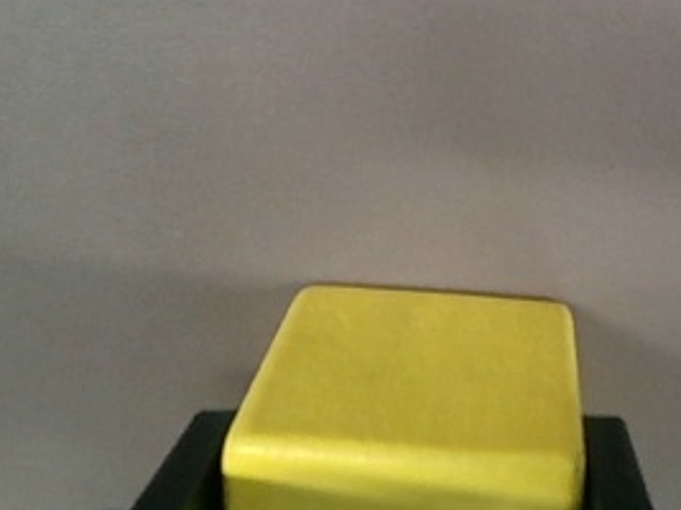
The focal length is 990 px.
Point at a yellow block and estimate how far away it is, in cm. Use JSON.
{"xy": [404, 450], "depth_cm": 13.2}
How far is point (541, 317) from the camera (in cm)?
17.1
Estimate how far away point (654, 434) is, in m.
0.185
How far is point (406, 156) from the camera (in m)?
0.172
